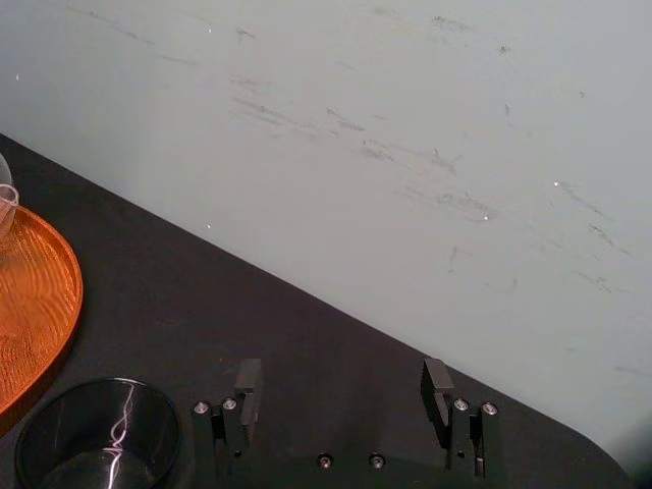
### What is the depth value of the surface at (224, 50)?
38.5 cm

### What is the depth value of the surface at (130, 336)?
30.2 cm

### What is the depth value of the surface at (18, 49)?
45.8 cm

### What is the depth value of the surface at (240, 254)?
45.6 cm

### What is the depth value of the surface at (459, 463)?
14.0 cm

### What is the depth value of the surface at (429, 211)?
37.9 cm

